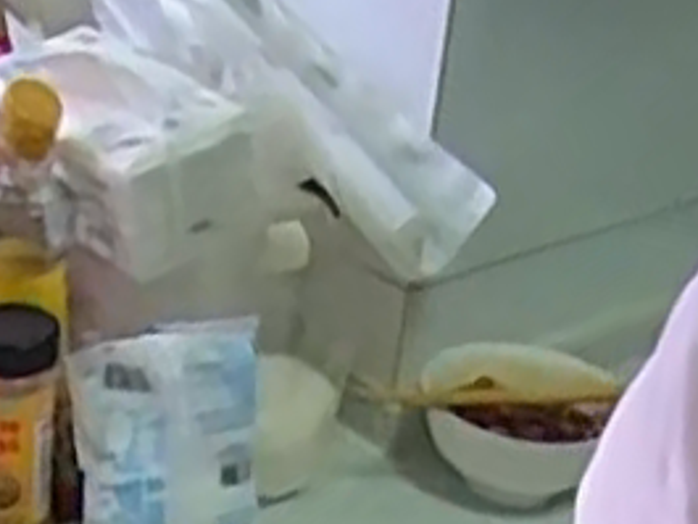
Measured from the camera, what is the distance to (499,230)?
3.607ft

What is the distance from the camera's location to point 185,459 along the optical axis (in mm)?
882

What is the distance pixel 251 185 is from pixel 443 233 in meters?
0.120

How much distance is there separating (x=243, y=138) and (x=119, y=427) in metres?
0.174

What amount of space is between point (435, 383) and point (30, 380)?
29.2 centimetres

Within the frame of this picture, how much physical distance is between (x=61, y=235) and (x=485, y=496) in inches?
12.34

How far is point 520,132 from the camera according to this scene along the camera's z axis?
1.069m

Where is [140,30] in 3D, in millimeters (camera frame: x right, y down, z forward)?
(-124, -138, 971)

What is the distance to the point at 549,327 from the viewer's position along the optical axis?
1188mm

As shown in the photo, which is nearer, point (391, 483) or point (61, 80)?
point (61, 80)

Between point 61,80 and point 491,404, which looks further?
point 491,404

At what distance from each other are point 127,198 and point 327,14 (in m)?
0.254

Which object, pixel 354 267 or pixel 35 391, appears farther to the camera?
pixel 354 267

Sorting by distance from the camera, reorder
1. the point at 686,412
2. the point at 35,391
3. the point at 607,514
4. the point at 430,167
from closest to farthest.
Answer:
the point at 686,412 < the point at 607,514 < the point at 35,391 < the point at 430,167

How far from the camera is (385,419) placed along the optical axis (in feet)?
3.414

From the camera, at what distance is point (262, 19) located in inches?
42.44

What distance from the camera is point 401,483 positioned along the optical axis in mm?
1023

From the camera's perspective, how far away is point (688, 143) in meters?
1.215

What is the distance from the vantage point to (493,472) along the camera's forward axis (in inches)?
39.72

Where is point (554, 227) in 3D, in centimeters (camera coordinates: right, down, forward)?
(14.1, -2.4, 114.6)

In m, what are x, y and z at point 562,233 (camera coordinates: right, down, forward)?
(0.148, -0.020, 1.157)

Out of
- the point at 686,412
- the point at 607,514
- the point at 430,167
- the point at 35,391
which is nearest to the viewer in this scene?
the point at 686,412

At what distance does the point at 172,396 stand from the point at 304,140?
177mm
